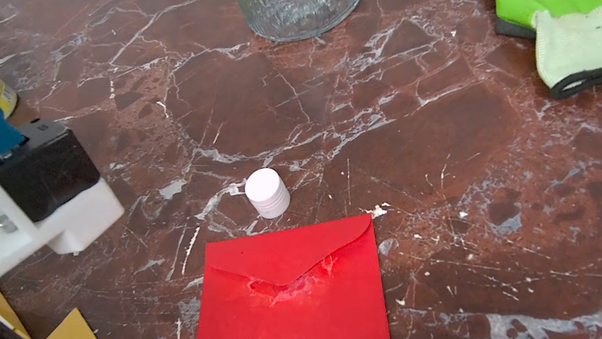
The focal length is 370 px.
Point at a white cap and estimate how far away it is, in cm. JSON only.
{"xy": [266, 188], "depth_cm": 23.4}
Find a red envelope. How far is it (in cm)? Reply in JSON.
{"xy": [295, 313], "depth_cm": 20.6}
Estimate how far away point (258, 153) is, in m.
0.280
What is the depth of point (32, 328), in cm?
24.1
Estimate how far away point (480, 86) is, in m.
0.268
